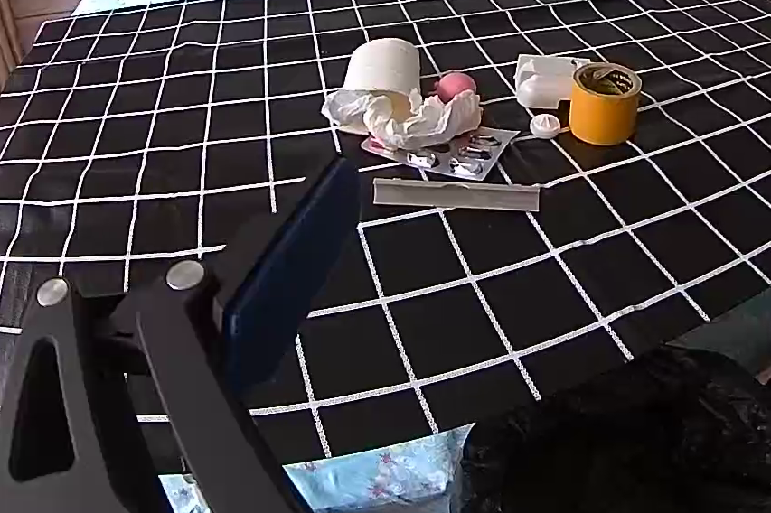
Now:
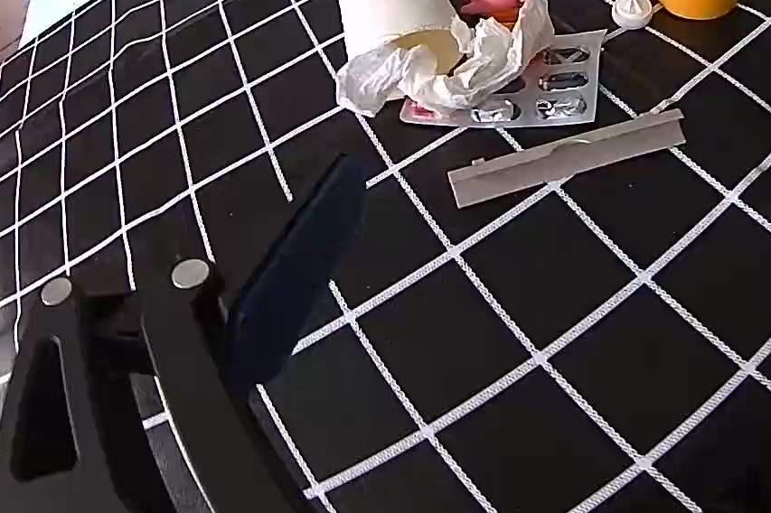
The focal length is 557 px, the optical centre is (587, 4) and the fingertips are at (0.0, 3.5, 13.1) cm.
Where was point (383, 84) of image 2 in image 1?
[353, 111]
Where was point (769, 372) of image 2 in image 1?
[527, 364]
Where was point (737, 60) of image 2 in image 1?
[604, 174]
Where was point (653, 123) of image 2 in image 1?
[518, 190]
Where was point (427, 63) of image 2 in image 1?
[385, 109]
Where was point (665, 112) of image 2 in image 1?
[531, 188]
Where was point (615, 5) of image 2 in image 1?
[534, 119]
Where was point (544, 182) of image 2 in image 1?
[433, 206]
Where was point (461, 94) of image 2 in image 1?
[400, 135]
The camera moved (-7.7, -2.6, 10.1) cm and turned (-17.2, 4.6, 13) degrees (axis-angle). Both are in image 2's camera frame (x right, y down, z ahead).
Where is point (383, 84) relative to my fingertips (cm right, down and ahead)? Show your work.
In image 1: (353, 111)
Lens distortion: too large to triangulate
Depth ≈ 20.3 cm
Right of the camera ≈ -7.9 cm
Down from the camera ≈ 3.1 cm
From the fingertips = (right, down, depth) - fingertips = (-7.9, 3.1, 20.3) - (0.0, 3.5, 13.1) = (-7.9, -0.4, 7.2) cm
Between the fingers? no
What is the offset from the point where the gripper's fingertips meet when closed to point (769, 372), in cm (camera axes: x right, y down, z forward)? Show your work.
In image 1: (527, 364)
Lens distortion: too large to triangulate
Depth ≈ 14.9 cm
Right of the camera ≈ 6.1 cm
Down from the camera ≈ 12.3 cm
From the fingertips = (right, down, depth) - fingertips = (6.1, 12.3, 14.9) - (0.0, 3.5, 13.1) = (6.1, 8.8, 1.8) cm
Between the fingers? no
